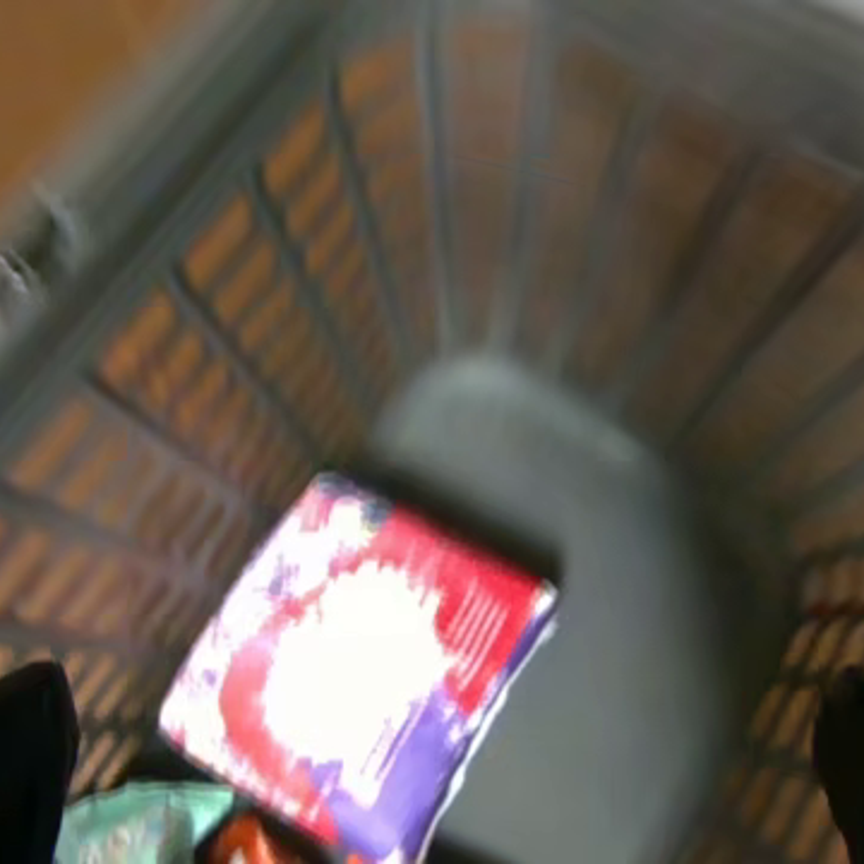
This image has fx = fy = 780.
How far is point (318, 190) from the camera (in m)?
0.243
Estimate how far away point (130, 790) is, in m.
0.332
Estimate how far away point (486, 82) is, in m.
0.245
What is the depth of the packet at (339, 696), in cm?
32.3
